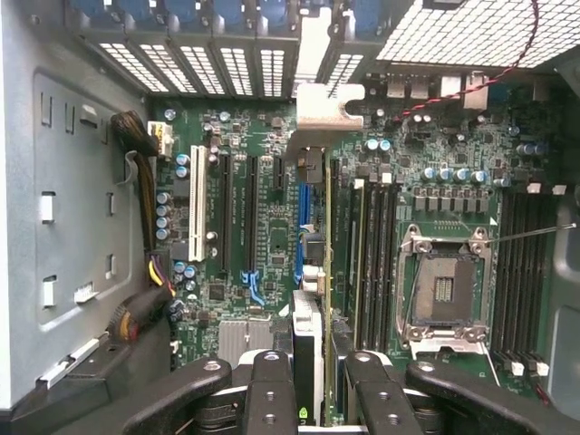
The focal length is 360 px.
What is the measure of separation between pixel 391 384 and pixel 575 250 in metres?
0.275

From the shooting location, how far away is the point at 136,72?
0.216 metres

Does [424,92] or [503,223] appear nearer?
[424,92]

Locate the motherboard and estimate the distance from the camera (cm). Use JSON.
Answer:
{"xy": [273, 273], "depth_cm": 28.3}

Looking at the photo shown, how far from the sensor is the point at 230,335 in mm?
277

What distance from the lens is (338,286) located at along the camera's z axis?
28.5cm

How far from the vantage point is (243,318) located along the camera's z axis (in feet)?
0.933

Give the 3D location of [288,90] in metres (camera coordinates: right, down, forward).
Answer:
(0.000, -0.092, 0.249)

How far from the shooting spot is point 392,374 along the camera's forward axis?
0.104 metres

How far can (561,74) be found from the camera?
0.783 ft

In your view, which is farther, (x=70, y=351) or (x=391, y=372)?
(x=70, y=351)

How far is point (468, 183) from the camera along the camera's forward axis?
284mm

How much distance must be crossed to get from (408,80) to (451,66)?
3.2 centimetres

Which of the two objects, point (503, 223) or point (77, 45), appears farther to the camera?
point (503, 223)

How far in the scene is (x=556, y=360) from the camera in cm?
28.6

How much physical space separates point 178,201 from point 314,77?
0.137 meters

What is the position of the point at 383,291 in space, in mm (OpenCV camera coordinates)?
(76, 55, 284)

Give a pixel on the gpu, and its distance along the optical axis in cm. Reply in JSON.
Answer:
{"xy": [312, 344], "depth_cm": 12.9}

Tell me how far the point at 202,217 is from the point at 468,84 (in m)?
0.213
